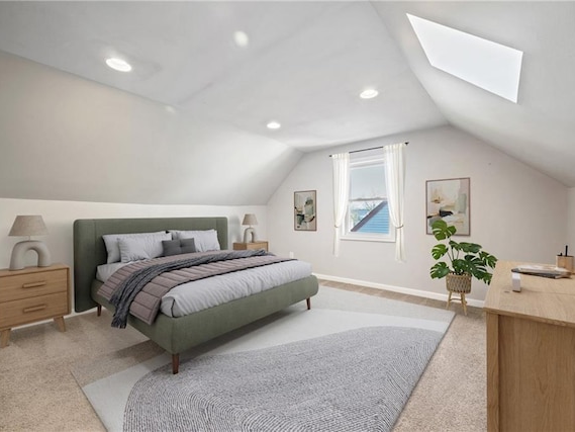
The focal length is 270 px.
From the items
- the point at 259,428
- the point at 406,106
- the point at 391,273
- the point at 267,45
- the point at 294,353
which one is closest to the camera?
the point at 259,428

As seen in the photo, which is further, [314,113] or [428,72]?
[314,113]

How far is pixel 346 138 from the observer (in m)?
4.36

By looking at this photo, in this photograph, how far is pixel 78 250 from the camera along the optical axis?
3.37 m

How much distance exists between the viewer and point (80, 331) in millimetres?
2938

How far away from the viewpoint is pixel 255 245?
17.3 ft

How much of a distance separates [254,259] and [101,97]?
2332 mm

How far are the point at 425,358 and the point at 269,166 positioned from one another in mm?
3782

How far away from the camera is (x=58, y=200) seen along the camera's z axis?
3.35m

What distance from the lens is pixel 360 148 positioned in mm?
4609

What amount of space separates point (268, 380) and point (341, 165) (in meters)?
3.68

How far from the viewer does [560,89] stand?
1.35m

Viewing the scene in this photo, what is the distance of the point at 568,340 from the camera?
114cm

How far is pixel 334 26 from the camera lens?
1.79 metres

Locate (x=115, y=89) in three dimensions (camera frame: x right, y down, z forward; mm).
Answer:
(-1684, -1241, 2660)

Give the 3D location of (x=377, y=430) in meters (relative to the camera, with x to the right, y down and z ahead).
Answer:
(0.52, 1.23, 1.55)

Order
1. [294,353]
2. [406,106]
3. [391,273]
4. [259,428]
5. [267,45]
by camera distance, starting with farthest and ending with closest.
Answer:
[391,273], [406,106], [294,353], [267,45], [259,428]

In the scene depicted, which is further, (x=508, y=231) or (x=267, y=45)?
(x=508, y=231)

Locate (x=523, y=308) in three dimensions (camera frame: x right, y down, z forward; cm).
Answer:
(109, 42, 124)

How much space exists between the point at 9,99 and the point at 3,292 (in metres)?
1.78

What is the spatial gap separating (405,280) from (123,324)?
12.2 feet

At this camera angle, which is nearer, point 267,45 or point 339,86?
point 267,45

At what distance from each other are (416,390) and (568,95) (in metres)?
2.00
